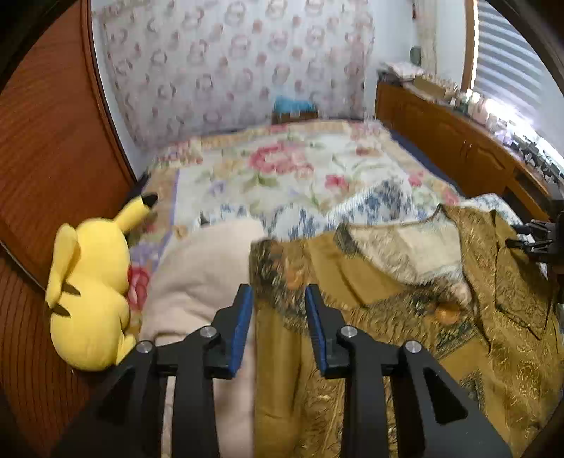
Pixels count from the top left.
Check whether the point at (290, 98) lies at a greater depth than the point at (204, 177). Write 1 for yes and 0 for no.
1
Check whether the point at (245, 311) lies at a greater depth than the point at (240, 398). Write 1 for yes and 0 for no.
0
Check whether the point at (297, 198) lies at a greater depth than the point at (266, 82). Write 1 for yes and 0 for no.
0
